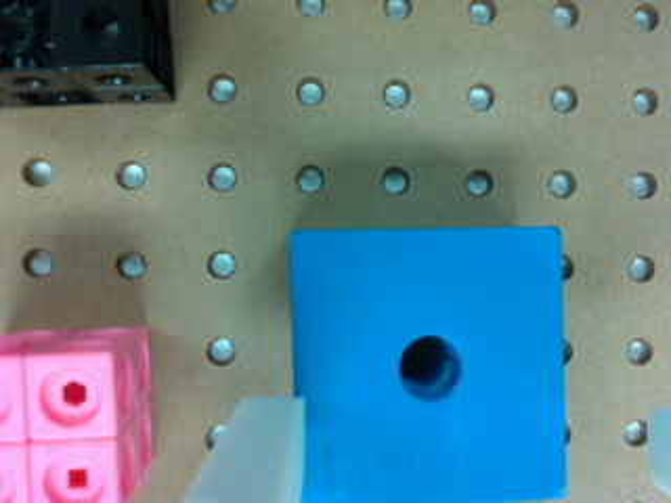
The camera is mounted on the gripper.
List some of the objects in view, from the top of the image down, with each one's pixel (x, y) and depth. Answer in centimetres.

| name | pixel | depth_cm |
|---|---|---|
| pink cube block | [13, 346] | 15.4 |
| blue block | [428, 365] | 18.2 |
| pink cube block | [84, 384] | 14.7 |
| pink cube block | [13, 457] | 14.6 |
| pink cube block | [99, 470] | 14.8 |

